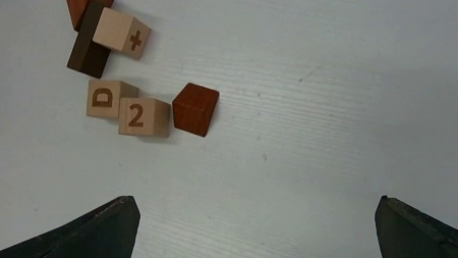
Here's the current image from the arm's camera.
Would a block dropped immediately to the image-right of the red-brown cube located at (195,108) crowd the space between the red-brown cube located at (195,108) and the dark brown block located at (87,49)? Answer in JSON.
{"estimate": "no"}
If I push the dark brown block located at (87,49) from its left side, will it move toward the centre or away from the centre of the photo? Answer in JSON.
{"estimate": "toward the centre"}
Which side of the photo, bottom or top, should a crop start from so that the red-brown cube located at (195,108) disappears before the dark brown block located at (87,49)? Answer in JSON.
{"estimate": "bottom"}
